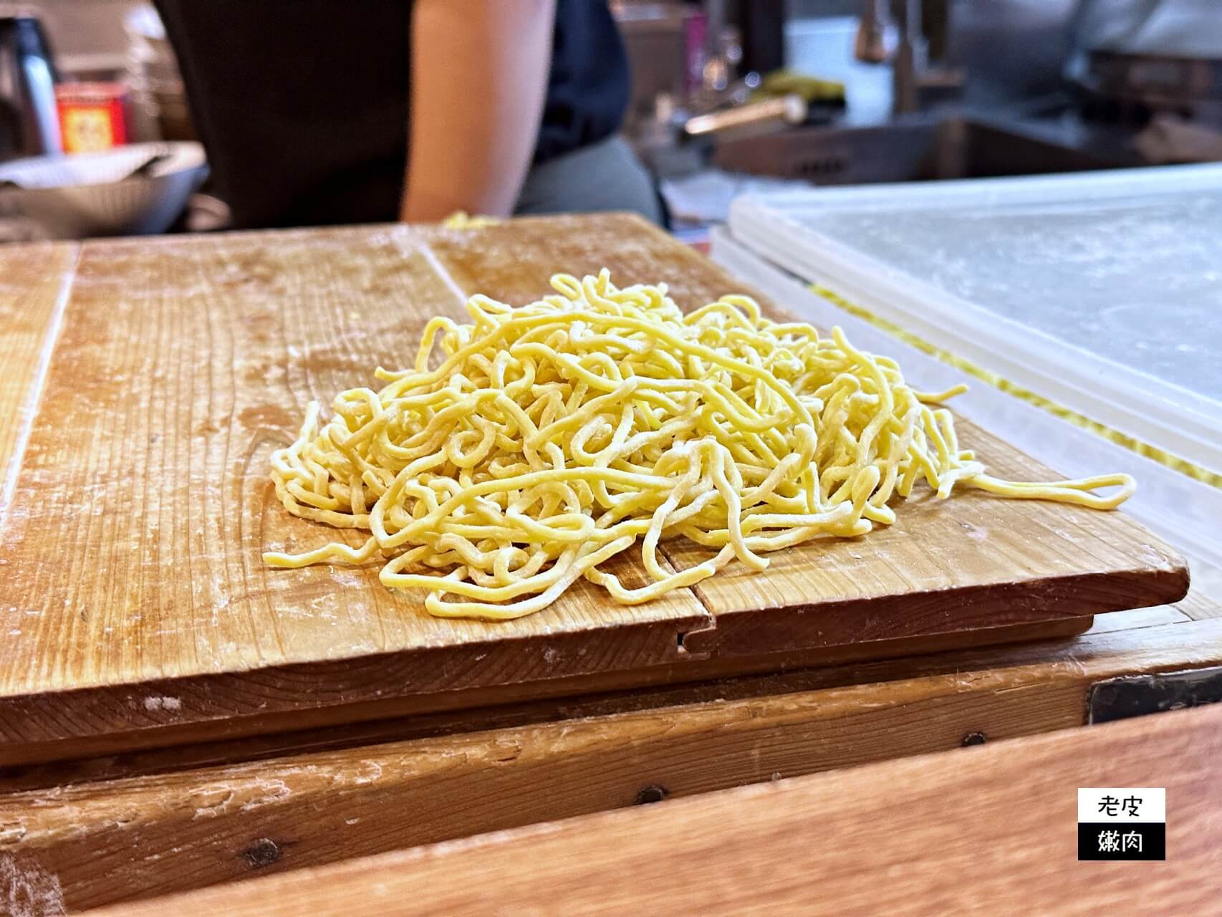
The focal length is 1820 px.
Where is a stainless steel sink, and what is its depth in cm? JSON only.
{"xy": [919, 153], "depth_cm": 189.4}
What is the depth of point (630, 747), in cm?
61.7
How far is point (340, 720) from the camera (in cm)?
61.8
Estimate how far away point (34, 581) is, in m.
0.65
